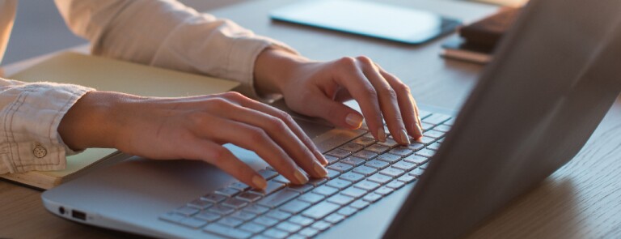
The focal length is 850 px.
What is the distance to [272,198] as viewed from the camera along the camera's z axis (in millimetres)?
735

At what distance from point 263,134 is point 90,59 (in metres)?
0.46

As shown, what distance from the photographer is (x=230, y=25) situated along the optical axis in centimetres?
123

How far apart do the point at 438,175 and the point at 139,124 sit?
1.16 feet

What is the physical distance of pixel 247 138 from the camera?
0.78 meters

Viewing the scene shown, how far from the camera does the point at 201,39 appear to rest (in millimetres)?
1208

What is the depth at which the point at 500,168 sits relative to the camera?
0.68 metres

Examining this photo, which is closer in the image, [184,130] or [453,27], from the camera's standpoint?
[184,130]

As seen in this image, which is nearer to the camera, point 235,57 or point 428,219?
point 428,219

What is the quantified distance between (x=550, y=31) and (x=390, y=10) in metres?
1.02

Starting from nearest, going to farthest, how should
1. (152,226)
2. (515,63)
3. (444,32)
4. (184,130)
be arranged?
(515,63)
(152,226)
(184,130)
(444,32)

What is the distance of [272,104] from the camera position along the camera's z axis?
3.55 feet

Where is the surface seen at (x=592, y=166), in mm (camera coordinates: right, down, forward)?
(303, 50, 914)

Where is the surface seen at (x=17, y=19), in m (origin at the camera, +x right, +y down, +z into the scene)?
(-1.28, -0.43, 3.71)

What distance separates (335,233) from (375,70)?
14.0 inches

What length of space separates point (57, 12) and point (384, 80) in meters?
3.22

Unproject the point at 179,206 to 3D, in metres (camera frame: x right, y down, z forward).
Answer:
(-0.11, 0.07, 0.72)

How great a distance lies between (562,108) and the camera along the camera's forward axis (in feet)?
2.38

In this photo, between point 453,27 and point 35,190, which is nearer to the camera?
point 35,190

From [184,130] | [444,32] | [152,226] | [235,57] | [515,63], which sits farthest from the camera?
[444,32]

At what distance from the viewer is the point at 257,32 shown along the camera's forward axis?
1.46 meters

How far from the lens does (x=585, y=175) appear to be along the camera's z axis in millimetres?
891

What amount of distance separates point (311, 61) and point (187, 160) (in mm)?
338
